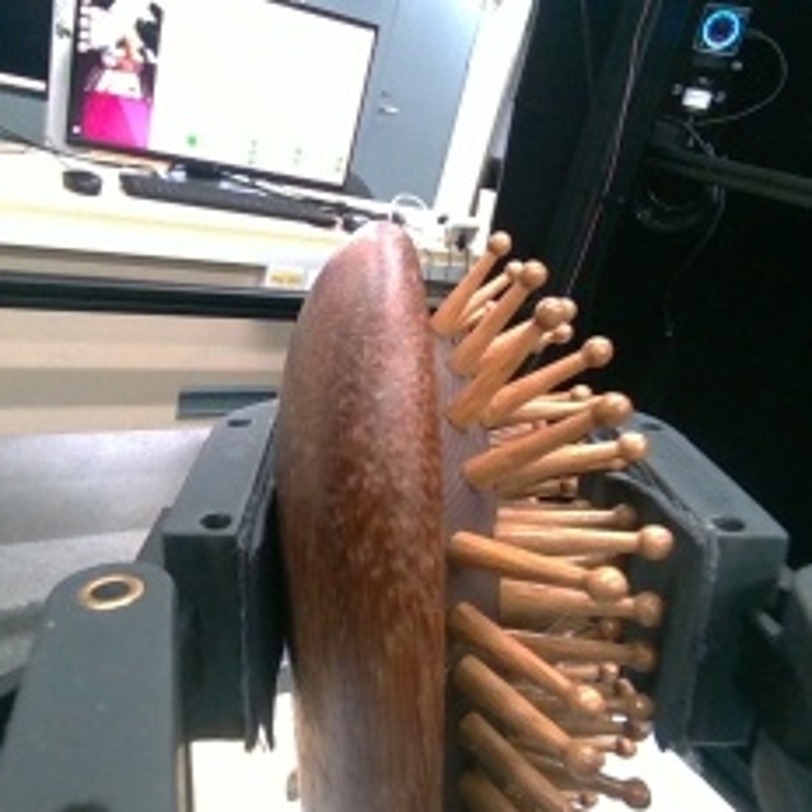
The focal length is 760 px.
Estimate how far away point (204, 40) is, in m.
1.50
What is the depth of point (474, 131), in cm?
467.8
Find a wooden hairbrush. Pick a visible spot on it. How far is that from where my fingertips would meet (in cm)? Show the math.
Where the fingertips would meet: at (423, 470), depth ≈ 11.4 cm
Wooden hairbrush: at (467, 610), depth ≈ 8.6 cm
Forward = object depth − fingertip depth = 8.6 − 11.4 = -2.8 cm
Right of the fingertips ≈ 0.3 cm
Down from the fingertips ≈ 1.4 cm
Distance = √(forward² + right² + down²) = √((-2.8)² + 0.3² + 1.4²) = 3.1 cm
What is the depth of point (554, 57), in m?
1.21
